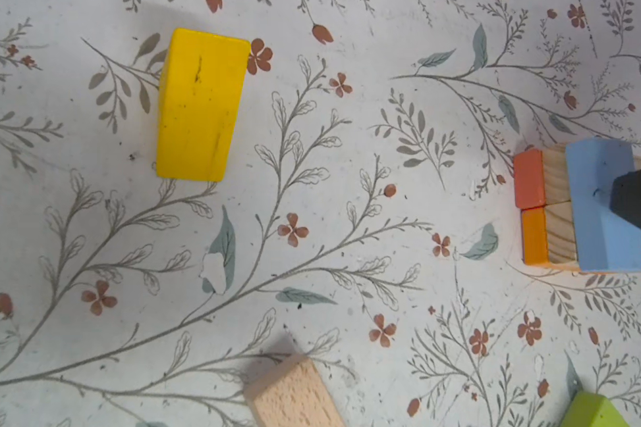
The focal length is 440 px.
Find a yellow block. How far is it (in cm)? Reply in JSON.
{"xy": [201, 77], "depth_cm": 16.9}
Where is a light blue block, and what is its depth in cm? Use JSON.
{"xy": [610, 239], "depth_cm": 20.8}
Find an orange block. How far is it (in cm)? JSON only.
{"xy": [531, 185], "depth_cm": 24.4}
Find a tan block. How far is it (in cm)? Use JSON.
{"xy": [289, 401], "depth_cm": 17.6}
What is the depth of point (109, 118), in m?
0.185
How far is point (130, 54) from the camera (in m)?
0.193
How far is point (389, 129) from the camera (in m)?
0.231
